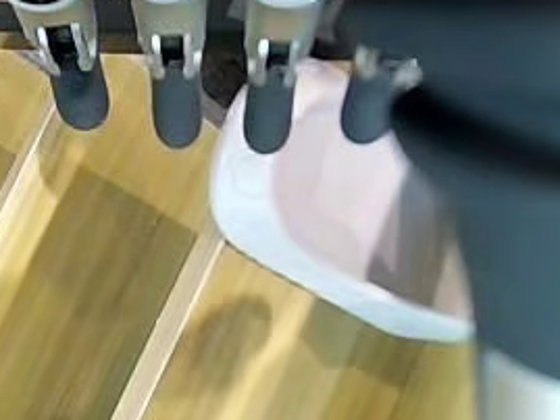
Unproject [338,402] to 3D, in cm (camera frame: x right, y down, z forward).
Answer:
(3.0, 9.7, 32.2)

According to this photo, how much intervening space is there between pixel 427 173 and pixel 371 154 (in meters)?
0.188

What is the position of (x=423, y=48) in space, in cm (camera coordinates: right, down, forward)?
(1.2, -1.4, 5.6)

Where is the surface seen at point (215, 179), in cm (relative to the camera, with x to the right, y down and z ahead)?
(-2.1, -1.0, 21.5)

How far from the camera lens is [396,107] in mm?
70

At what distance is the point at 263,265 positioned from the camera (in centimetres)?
24.3

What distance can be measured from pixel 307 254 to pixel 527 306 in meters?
0.165

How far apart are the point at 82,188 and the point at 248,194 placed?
7.19 inches

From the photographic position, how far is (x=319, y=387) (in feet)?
1.013

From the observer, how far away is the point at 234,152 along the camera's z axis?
211 millimetres

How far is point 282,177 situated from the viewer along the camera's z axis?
21.5 cm

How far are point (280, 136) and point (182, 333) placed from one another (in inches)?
3.89

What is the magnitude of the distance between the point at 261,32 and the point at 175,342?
13.7 centimetres

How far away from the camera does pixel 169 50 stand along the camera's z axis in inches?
6.27

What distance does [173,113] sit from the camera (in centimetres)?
17.6

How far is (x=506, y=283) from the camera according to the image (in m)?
0.067

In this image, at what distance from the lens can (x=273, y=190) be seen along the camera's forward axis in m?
0.212
